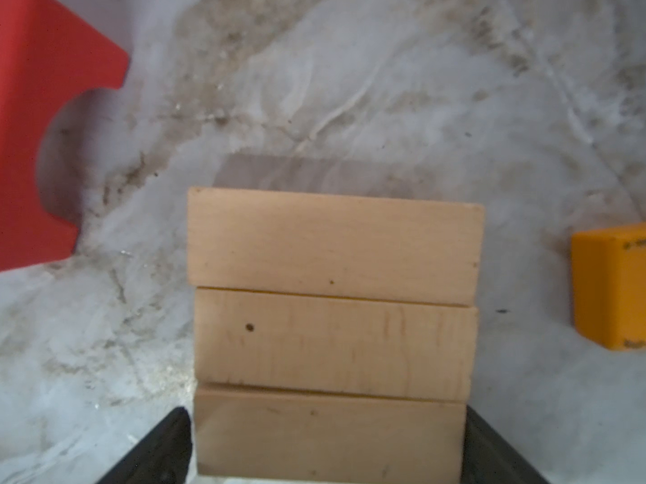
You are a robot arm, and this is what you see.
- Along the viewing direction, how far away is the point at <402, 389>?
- 3.2 inches
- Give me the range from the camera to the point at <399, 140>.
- 3.4 inches
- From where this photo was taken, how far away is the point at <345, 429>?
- 3.2 inches
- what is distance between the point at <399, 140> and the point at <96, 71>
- 3.2 inches
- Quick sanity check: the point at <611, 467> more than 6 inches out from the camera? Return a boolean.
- False
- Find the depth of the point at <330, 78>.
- 3.4 inches
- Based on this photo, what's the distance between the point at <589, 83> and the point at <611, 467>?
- 4.4 inches
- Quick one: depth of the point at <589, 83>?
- 3.3 inches
